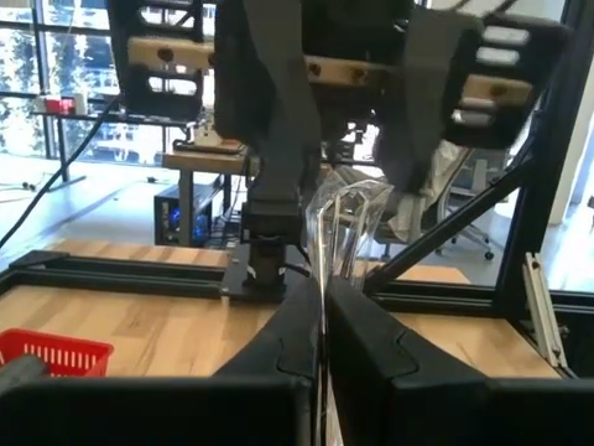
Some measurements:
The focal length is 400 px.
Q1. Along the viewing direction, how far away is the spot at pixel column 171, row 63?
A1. 167 mm

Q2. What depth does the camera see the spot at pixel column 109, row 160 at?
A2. 4402 mm

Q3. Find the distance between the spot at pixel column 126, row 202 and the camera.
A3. 3776 mm

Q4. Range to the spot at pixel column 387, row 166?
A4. 137 mm

